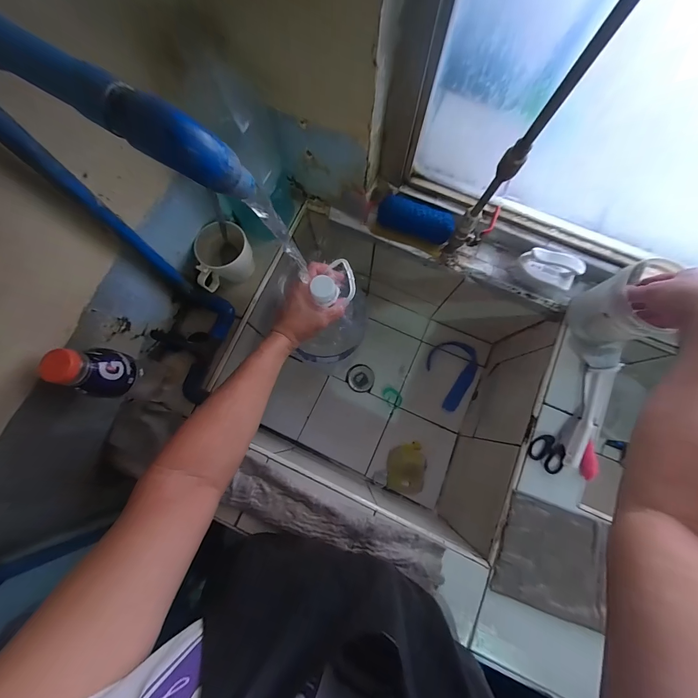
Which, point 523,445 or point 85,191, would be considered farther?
point 523,445

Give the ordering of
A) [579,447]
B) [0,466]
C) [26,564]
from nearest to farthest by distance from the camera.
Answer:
[0,466] < [26,564] < [579,447]

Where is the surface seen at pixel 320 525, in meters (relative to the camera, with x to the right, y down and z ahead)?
(-0.046, 0.285, 0.486)

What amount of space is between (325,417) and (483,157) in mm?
671

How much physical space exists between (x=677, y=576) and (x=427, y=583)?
340 mm

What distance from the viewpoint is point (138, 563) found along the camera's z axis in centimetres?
25.3

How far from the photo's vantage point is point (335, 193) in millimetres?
572

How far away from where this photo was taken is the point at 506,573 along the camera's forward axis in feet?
1.570

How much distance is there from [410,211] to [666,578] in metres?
0.553

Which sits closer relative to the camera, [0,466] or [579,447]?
[0,466]

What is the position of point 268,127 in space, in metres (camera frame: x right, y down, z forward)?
(-0.117, -0.324, 0.442)

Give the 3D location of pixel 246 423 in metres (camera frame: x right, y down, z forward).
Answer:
(-0.138, 0.101, 0.409)

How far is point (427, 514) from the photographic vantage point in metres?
0.732

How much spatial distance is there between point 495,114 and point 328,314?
0.401 meters

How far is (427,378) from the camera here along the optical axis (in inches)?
33.62

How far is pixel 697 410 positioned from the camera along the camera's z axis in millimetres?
286

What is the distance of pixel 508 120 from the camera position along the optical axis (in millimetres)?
463

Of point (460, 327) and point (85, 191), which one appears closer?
point (85, 191)

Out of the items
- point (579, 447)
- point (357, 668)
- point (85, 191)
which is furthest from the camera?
point (579, 447)

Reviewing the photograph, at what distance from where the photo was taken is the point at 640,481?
0.954 feet

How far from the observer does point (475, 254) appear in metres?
0.595

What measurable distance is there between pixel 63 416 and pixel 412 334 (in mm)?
749

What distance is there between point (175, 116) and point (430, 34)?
0.370 metres
